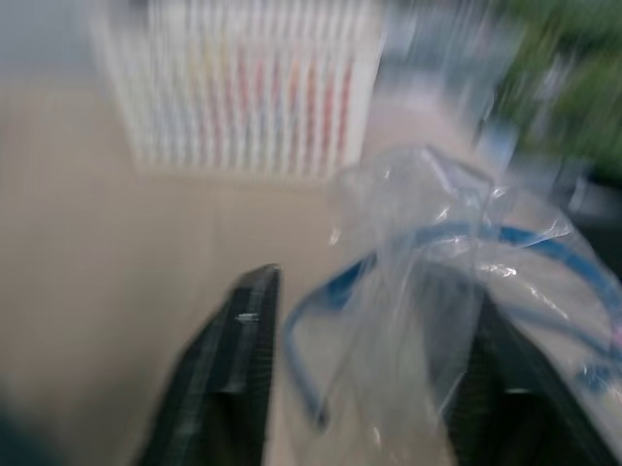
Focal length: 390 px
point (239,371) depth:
0.07 m.
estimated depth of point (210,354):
0.07 m.
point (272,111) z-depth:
0.31 m.
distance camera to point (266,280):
0.09 m.
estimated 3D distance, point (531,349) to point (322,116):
0.27 m.
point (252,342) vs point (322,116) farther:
Point (322,116).
